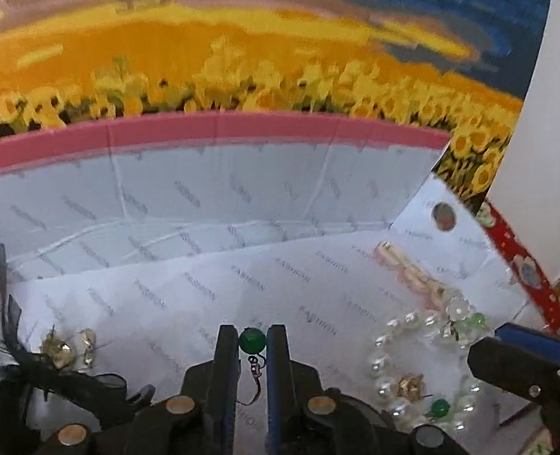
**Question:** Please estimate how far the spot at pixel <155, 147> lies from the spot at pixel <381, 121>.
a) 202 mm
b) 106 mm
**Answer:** b

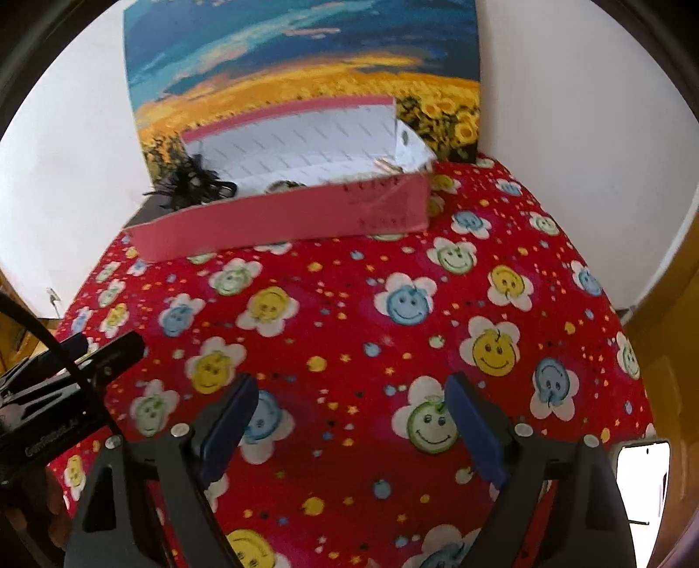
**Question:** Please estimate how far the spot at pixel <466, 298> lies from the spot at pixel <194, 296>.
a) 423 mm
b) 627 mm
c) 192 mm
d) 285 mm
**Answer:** c

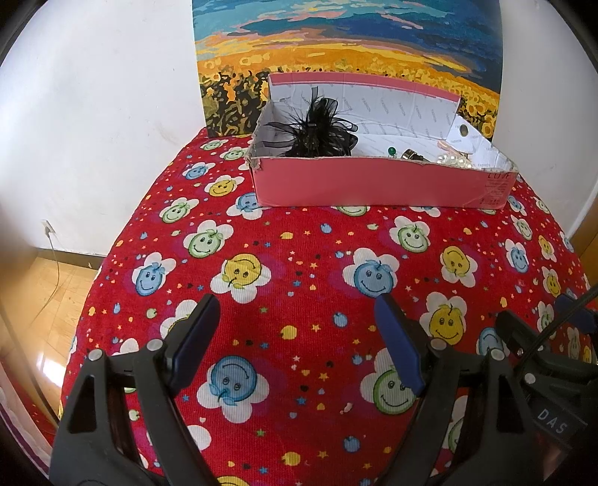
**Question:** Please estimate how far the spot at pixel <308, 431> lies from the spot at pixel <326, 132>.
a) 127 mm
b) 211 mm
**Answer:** b

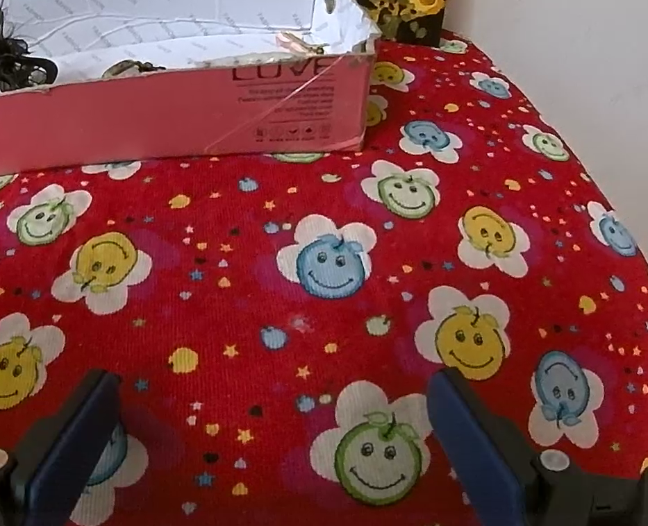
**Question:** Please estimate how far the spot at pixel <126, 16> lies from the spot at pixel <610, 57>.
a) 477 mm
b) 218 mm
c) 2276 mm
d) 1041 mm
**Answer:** a

